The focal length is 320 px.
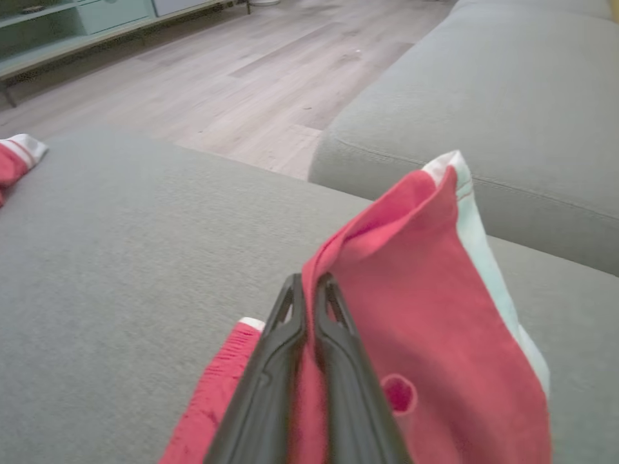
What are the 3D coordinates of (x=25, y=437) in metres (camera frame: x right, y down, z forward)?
(-0.174, 0.125, 0.174)

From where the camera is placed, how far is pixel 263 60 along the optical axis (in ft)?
6.19

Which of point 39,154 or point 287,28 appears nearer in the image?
point 39,154

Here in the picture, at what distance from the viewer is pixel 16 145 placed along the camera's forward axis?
399mm

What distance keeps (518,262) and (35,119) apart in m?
1.93

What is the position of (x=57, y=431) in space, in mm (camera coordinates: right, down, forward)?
(-153, 121, 175)

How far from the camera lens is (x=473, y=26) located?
874mm

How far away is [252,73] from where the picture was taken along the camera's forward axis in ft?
5.70

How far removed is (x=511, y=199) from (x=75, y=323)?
0.49m

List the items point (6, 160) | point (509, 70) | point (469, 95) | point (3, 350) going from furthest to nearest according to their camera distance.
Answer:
point (509, 70)
point (469, 95)
point (6, 160)
point (3, 350)

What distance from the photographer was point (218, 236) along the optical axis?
0.29 m

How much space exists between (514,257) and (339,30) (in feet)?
8.10

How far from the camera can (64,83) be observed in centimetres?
174.8

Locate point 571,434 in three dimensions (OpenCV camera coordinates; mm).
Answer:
(150, 115, 167)

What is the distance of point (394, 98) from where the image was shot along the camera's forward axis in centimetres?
56.2

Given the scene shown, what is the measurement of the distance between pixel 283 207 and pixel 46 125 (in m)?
1.62

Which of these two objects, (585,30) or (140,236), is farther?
(585,30)

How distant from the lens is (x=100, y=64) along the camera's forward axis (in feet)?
6.41

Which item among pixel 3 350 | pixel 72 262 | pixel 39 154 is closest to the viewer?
pixel 3 350

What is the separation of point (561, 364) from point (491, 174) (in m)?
0.29

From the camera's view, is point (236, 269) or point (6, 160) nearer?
point (236, 269)

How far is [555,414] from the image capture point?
17.5 centimetres

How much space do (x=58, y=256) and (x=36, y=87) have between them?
6.859 feet
